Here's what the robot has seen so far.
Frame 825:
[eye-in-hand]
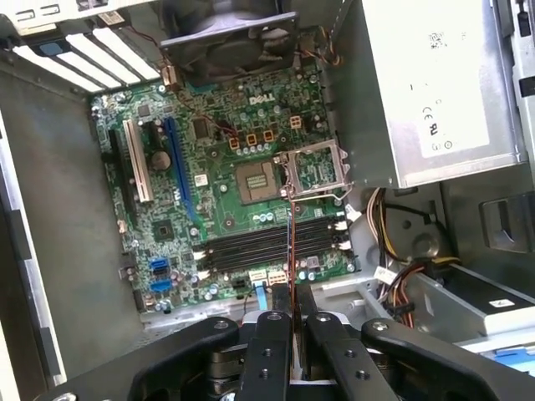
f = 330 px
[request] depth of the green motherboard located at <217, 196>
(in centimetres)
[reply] 35
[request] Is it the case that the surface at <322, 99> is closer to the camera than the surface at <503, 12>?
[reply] No
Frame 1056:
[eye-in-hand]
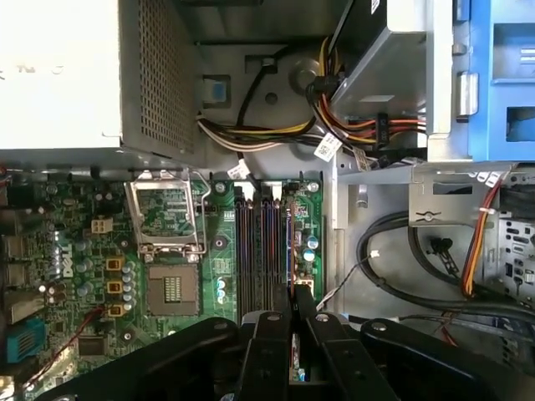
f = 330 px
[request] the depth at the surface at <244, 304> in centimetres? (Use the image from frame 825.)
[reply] 37
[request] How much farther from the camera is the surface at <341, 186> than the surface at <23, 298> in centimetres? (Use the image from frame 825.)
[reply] 12
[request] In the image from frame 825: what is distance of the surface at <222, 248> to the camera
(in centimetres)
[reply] 35
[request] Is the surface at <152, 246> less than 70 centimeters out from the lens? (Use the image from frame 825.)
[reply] Yes
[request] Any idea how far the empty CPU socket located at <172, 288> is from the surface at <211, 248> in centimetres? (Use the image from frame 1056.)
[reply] 4
